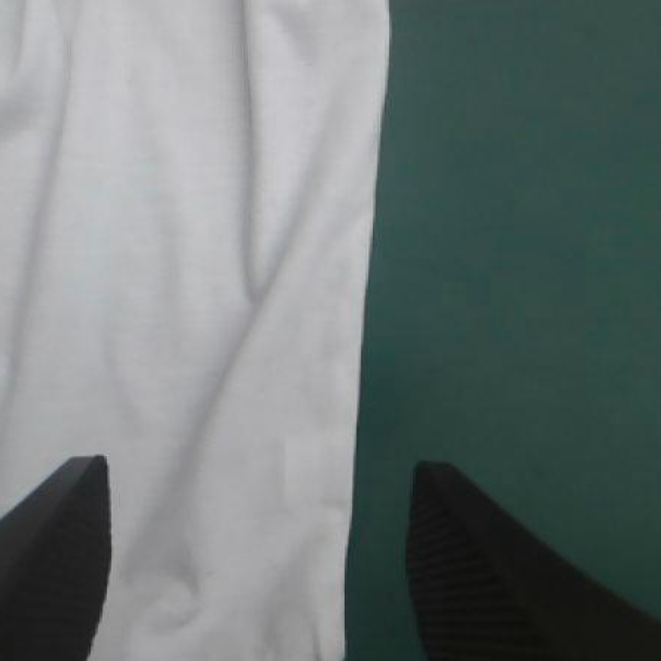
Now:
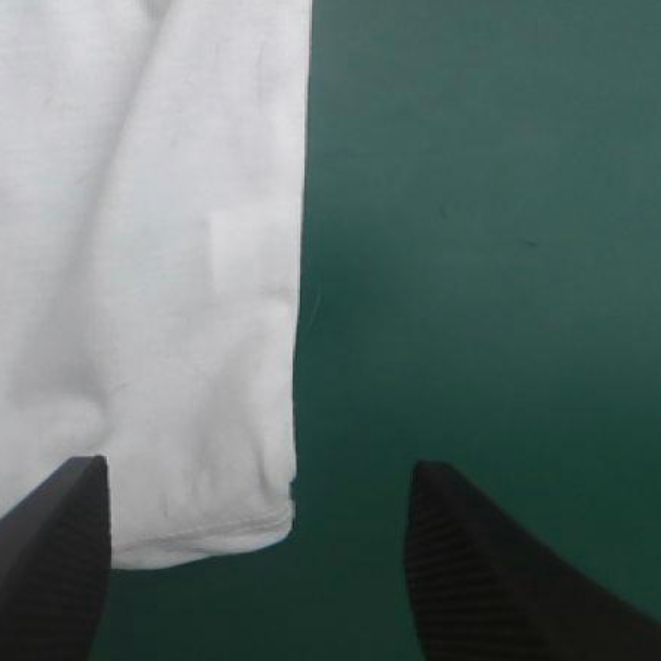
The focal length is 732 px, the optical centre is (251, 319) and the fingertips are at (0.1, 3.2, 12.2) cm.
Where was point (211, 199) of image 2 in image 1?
[286, 427]
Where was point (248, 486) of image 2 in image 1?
out of view
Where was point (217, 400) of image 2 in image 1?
[284, 588]
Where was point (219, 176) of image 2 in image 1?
[293, 411]
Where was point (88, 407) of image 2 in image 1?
[183, 589]
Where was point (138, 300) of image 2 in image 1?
[228, 504]
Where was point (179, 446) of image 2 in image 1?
[251, 626]
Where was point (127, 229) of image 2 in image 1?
[223, 450]
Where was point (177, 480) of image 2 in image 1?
[248, 655]
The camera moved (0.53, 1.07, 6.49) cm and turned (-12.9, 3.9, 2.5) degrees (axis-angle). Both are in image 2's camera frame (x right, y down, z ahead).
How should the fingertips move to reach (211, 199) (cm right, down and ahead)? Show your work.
In image 1: (286, 427)
Lens distortion: small
Corrected for the turn = (286, 427) rotated by (12.9, -3.9, -2.5) degrees = (237, 261)
Shift in y = 261 - 199 = 62 px
Pixels from centre = 261 - 319 = -58 px
Depth = (focal length × move down - pixels from centre × move ahead) / shift = (732 × 1.07 - (-58) × 6.49) / 62 = (783.24 - (-376.42)) / 62 = 1159.66 / 62 = 18.7 cm
Right of the camera = (x - centre x) × depth / focal length = (211 - 251) × 18.7 / 732 = -1.0 cm
Down from the camera = (y - centre y) × depth / focal length = (199 - 319) × 18.7 / 732 = -3.1 cm
From the fingertips = (right, down, depth) - fingertips = (-1.0, -3.1, 18.7) - (0.1, 3.2, 12.2) = (-1.1, -6.3, 6.5) cm
Is that point where the fingertips would close? no
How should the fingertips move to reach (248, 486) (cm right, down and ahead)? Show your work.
In image 1: out of view, so can't triangulate
Depth ≈ 20.0 cm
Right of the camera = (x - centre x) × depth / focal length = (248 - 251) × 20.0 / 732 = -0.1 cm
Down from the camera = (y - centre y) × depth / focal length = (486 - 319) × 20.0 / 732 = 4.6 cm
From the fingertips = (right, down, depth) - fingertips = (-0.1, 4.6, 20.0) - (0.1, 3.2, 12.2) = (-0.2, 1.4, 7.8) cm
Is that point where the fingertips would close? no
